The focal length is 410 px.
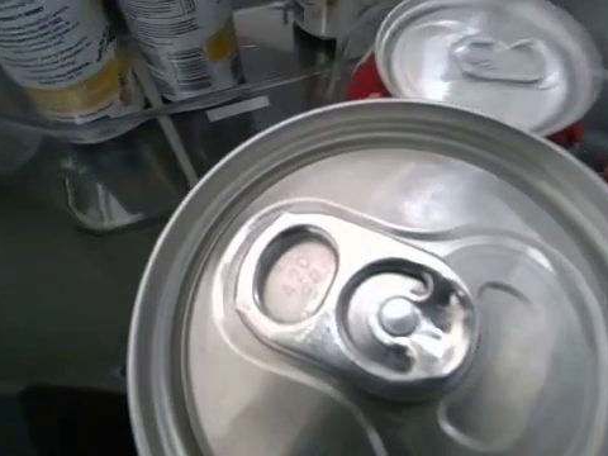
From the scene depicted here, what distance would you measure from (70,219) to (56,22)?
0.107 m

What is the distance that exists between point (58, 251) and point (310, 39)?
212mm

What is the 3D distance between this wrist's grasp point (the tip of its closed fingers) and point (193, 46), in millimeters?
170

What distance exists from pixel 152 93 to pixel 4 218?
0.114 metres

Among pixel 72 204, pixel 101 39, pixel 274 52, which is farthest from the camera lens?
pixel 274 52

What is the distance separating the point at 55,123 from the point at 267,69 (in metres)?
0.134

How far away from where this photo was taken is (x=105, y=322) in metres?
0.213

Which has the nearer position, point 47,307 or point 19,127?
point 47,307

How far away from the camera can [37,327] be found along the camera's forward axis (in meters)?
0.212

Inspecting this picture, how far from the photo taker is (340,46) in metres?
0.282

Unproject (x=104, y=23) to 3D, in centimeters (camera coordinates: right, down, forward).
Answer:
(-9.7, -9.9, 19.9)

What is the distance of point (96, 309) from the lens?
0.215 meters

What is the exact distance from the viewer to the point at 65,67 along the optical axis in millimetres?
194

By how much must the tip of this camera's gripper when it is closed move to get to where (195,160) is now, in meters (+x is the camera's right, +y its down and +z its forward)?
(-0.076, -0.060, 0.140)

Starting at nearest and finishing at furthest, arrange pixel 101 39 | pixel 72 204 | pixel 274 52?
pixel 101 39 → pixel 72 204 → pixel 274 52

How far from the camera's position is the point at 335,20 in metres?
0.267

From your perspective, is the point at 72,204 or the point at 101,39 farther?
the point at 72,204

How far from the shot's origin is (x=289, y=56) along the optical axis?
0.283 meters

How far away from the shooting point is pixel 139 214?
236 mm

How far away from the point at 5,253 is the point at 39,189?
4.2 centimetres

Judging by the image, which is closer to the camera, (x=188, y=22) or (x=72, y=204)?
(x=188, y=22)

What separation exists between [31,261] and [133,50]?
13.1 centimetres

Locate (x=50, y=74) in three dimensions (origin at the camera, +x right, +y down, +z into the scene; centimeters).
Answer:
(-12.1, -7.3, 19.5)

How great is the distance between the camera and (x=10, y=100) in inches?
10.82

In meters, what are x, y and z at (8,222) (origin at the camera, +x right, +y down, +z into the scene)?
(-0.173, -0.003, 0.238)
